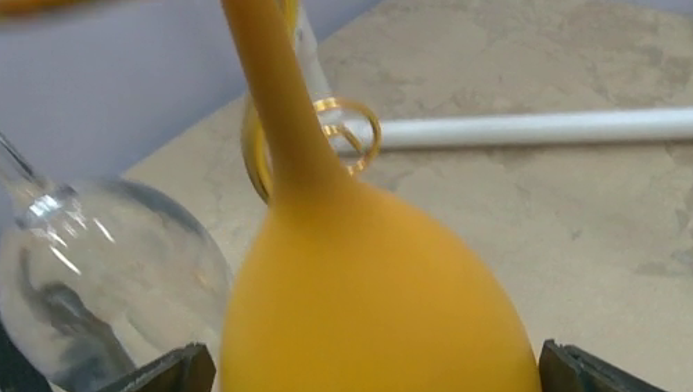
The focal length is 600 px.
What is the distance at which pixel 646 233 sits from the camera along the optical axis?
0.436m

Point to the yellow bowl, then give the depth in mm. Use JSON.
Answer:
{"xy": [381, 380], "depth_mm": 108}

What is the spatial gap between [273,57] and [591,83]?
1.856 feet

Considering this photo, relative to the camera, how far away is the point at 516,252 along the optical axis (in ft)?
1.505

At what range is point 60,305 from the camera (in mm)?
186

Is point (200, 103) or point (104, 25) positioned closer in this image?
point (104, 25)

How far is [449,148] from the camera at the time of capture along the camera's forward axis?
1.884ft

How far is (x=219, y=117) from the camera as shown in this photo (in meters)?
0.745

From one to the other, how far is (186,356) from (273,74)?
6.9 cm

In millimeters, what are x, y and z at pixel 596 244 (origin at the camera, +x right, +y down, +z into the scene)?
(189, 37, 442)

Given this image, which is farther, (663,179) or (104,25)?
(104,25)

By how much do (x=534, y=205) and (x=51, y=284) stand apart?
0.391 m

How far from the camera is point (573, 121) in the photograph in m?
0.513

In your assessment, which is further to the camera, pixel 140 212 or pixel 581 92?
pixel 581 92

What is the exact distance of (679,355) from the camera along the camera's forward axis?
36.1 centimetres

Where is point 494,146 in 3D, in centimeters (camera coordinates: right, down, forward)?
(13.9, -4.6, 56.0)

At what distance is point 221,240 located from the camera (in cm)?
57.3

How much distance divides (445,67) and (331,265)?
1.990 ft
